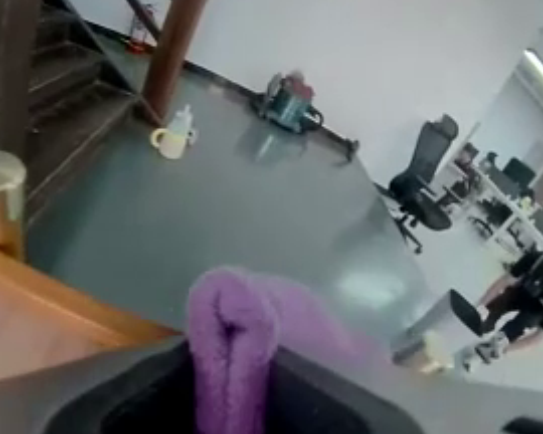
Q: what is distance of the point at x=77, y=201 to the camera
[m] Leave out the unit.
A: 0.92
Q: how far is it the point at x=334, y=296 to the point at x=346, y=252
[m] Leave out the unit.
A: 0.38
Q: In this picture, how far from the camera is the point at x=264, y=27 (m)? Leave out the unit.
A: 2.38
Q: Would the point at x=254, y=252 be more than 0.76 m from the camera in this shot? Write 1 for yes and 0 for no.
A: 1
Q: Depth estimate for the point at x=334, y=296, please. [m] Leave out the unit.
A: 1.32
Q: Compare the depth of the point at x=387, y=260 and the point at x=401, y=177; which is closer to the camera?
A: point at x=387, y=260
